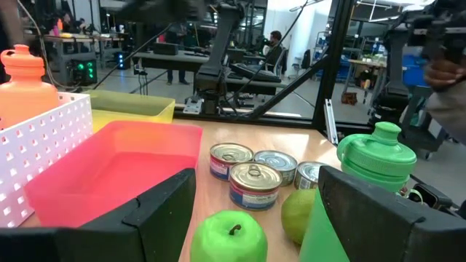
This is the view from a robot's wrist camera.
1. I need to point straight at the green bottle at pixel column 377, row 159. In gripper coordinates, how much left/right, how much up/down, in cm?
It's 9.3 cm right and 2.0 cm down in the gripper's frame.
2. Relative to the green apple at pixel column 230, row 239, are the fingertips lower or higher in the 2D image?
In the 2D image, the fingertips appear higher than the green apple at pixel column 230, row 239.
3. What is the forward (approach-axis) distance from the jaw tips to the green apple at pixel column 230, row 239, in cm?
About 7.5 cm.
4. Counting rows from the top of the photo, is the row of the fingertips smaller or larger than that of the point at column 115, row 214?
The row number is smaller for the fingertips.
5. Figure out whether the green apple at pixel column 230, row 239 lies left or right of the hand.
Left.
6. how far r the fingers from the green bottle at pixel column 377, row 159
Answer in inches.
4.4 in in a straight line.
